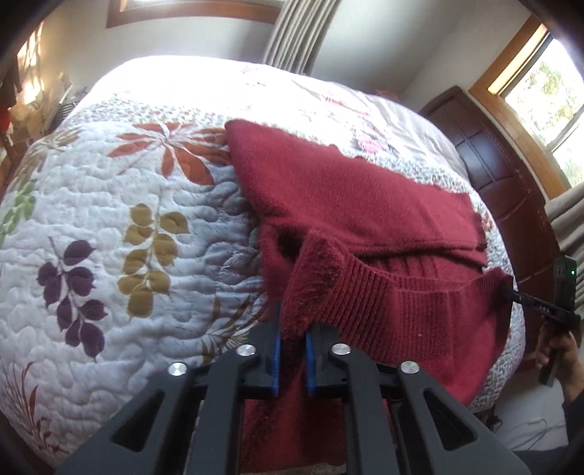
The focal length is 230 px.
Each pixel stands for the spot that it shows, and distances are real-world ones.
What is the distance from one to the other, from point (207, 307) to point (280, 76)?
41.10 inches

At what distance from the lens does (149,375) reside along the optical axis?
118mm

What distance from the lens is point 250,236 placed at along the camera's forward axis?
200mm

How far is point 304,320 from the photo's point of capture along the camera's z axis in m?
0.103

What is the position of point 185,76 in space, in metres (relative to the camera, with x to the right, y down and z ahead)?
(-0.442, -0.713, 0.647)

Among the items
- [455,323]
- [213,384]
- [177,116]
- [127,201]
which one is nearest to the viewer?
[213,384]

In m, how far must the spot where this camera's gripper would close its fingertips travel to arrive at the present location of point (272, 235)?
0.069

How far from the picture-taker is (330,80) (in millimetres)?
1438

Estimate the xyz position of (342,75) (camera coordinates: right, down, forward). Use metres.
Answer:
(0.412, -1.418, 1.395)

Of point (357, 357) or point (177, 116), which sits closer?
point (357, 357)

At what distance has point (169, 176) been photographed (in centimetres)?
18.2

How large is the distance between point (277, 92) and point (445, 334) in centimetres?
93.9

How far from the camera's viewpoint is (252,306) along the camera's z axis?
17.8 cm

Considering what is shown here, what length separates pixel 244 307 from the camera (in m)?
0.174

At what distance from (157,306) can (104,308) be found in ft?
0.145

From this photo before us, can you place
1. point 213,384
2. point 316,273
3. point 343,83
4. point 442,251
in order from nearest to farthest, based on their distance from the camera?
point 213,384
point 316,273
point 442,251
point 343,83

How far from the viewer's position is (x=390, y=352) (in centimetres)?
16.6

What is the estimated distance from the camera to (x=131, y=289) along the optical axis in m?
0.135

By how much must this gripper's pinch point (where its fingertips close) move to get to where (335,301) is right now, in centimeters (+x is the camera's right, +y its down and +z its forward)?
(3.0, 0.1, 1.9)

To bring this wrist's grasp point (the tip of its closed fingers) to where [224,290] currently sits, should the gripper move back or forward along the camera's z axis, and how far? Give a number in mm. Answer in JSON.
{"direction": "forward", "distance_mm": 42}

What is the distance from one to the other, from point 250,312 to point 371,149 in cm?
75.3

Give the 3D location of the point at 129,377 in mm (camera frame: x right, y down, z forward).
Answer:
(-117, 92, 110)

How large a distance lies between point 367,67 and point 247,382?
2.091 meters

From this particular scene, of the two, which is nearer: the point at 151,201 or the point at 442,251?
the point at 151,201

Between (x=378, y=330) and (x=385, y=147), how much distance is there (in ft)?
2.621

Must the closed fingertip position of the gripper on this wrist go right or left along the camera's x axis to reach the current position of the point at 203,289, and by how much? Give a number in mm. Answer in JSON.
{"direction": "left", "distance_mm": 69}

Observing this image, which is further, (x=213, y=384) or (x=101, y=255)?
(x=101, y=255)
